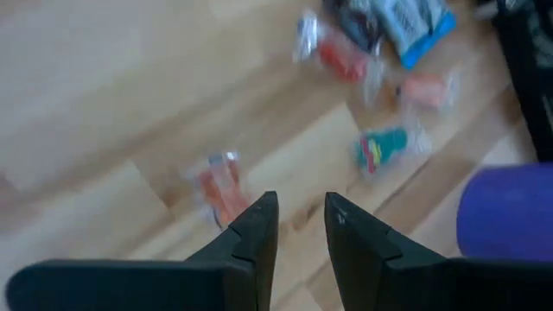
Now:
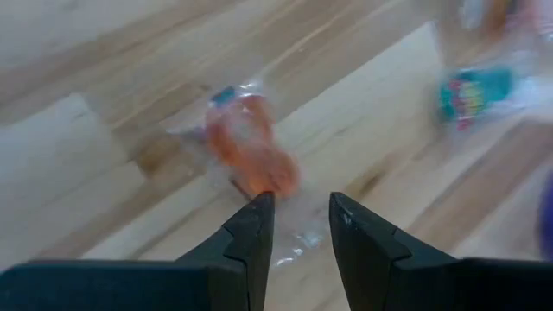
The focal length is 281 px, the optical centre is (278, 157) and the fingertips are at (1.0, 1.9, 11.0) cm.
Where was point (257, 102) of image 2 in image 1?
[232, 163]
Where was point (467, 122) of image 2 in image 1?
[374, 166]
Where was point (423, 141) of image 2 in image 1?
[348, 180]
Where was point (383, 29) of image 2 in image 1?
[312, 110]
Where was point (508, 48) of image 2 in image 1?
[402, 117]
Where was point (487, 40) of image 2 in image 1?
[386, 112]
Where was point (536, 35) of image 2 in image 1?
[419, 107]
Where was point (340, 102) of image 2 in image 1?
[285, 159]
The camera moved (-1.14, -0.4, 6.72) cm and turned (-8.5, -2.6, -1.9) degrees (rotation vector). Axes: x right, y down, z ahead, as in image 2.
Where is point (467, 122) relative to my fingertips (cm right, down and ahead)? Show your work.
Match in image 1: (374, 166)
Lens distortion: small
Without the rotation = (374, 166) rotated by (8.5, 2.6, 1.9) degrees = (389, 127)
Shift in x = 389 − 467 = -78 px
Pixels from centre = 389 − 278 = 111 px
Depth = (focal length × move right − pixels from centre × move ahead) / shift = (281 × (-1.14) − 111 × 6.72) / (-78) = (-320.34 − 745.92) / (-78) = -1066.26 / (-78) = 13.7 cm
Right of the camera = (x − centre x) × depth / focal length = (467 − 278) × 13.7 / 281 = 9.2 cm
Down from the camera = (y − centre y) × depth / focal length = (122 − 157) × 13.7 / 281 = -1.7 cm
Offset = (right, down, depth) − fingertips = (9.2, -1.7, 13.7) − (1.0, 1.9, 11.0) = (8.2, -3.6, 2.7) cm
Is that point where the fingertips would close? no
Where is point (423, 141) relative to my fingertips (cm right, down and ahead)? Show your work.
Match in image 1: (348, 180)
Lens distortion: small
Without the rotation = (348, 180) rotated by (8.5, 2.6, 1.9) degrees = (361, 141)
Shift in x = 361 − 423 = -62 px
Pixels from centre = 361 − 278 = 83 px
Depth = (focal length × move right − pixels from centre × move ahead) / shift = (281 × (-1.14) − 83 × 6.72) / (-62) = (-320.34 − 557.76) / (-62) = -878.1 / (-62) = 14.2 cm
Right of the camera = (x − centre x) × depth / focal length = (423 − 278) × 14.2 / 281 = 7.3 cm
Down from the camera = (y − centre y) × depth / focal length = (141 − 157) × 14.2 / 281 = -0.8 cm
Offset = (right, down, depth) − fingertips = (7.3, -0.8, 14.2) − (1.0, 1.9, 11.0) = (6.3, -2.7, 3.2) cm
Is that point where the fingertips would close? no
